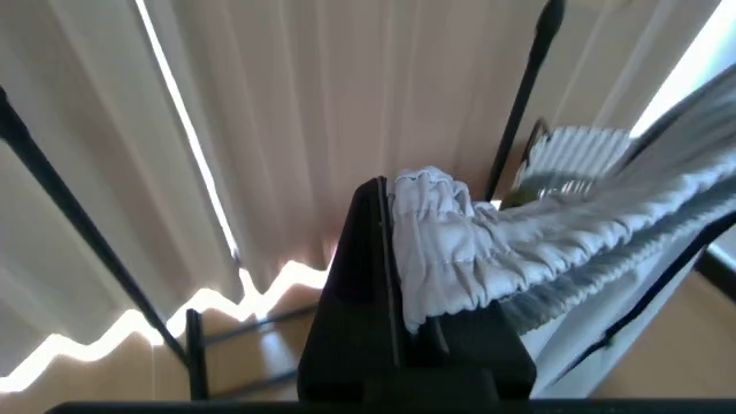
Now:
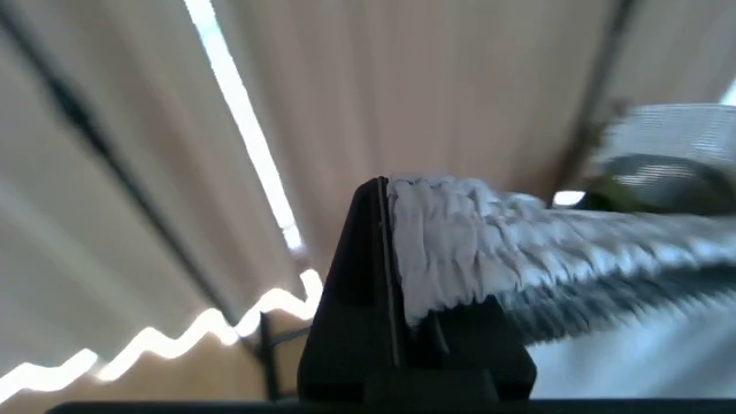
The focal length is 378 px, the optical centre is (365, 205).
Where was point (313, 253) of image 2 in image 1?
[247, 251]
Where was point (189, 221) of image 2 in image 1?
[116, 216]
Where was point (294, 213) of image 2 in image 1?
[228, 213]
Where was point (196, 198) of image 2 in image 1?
[125, 192]
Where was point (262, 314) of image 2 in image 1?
[192, 314]
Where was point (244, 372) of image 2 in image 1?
[171, 374]
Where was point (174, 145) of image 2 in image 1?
[102, 136]
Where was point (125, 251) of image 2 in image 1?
[40, 246]
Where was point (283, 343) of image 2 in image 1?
[213, 345]
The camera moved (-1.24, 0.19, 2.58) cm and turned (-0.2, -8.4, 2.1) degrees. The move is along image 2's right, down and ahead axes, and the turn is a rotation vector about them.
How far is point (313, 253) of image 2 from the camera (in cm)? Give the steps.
In image 1: (247, 251)
Lens distortion: small
With the camera's turn undone = (247, 251) rotated by (0.2, 8.4, -2.1) degrees = (307, 251)
Disparity in x = 307 - 313 = -6 px, too small to triangulate
Depth ≈ 98.2 cm
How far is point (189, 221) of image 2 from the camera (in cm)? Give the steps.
In image 1: (116, 216)
Lens distortion: small
With the camera's turn undone = (116, 216) rotated by (0.2, 8.4, -2.1) degrees = (189, 221)
Disparity in x = 189 - 189 = 0 px, too small to triangulate
Depth ≈ 81.5 cm
